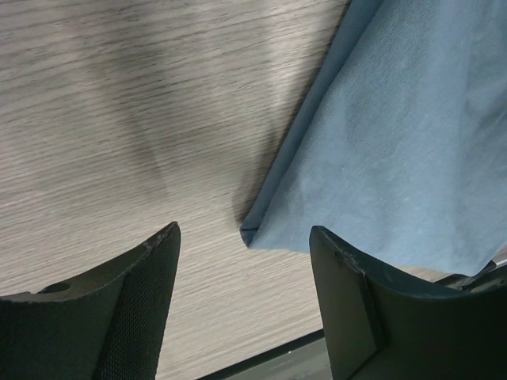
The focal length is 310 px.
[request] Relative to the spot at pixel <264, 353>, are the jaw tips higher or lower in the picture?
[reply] higher
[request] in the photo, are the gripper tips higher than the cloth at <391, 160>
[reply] no
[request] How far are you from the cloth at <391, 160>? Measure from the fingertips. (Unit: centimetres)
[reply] 8.7
